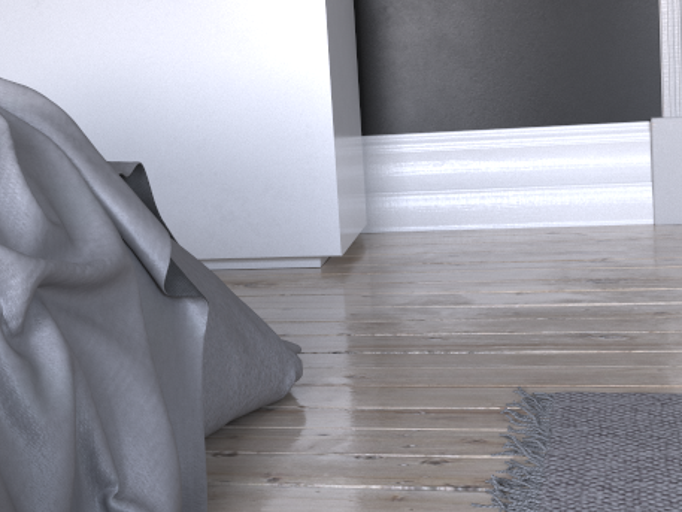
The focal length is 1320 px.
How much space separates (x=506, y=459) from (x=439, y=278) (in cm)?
147

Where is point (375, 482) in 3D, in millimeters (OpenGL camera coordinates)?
(53, -370, -2206)

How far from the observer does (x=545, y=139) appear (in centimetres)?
438

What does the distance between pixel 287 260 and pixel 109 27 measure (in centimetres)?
88

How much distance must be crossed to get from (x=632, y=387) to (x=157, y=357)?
3.26 ft

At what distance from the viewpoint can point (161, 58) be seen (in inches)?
152

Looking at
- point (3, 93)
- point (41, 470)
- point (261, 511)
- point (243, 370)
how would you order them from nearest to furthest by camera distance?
point (41, 470) → point (261, 511) → point (3, 93) → point (243, 370)

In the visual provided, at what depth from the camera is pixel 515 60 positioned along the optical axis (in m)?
4.36

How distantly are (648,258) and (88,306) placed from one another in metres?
2.24

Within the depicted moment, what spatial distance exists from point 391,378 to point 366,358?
6.8 inches

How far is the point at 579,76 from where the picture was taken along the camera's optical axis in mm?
4346

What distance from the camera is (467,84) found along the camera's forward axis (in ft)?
14.4

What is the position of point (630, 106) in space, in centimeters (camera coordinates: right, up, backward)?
(91, 48, -434)

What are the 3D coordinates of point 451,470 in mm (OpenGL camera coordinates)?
(179, -355, -2248)

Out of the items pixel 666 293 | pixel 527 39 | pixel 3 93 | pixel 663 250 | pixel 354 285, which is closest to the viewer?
pixel 3 93

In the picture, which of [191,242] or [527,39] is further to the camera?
[527,39]

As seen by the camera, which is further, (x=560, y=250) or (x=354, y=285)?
(x=560, y=250)

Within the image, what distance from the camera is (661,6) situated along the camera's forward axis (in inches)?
167

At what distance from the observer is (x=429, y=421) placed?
98.6 inches

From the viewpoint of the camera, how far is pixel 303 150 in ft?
12.7

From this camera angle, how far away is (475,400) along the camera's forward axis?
2.62 meters

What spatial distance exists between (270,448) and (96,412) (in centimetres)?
60

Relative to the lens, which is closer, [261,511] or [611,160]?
[261,511]
